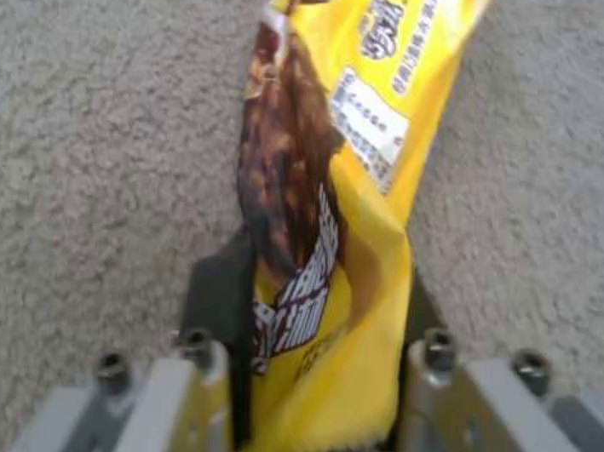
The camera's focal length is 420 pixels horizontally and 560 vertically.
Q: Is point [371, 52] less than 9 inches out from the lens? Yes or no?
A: Yes
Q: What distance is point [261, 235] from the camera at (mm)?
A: 119
